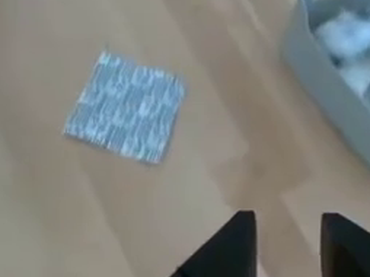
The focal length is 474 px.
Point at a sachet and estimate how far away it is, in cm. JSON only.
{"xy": [124, 108], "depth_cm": 41.0}
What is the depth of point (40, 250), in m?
0.34
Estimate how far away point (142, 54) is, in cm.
44.3
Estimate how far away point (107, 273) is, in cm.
34.3
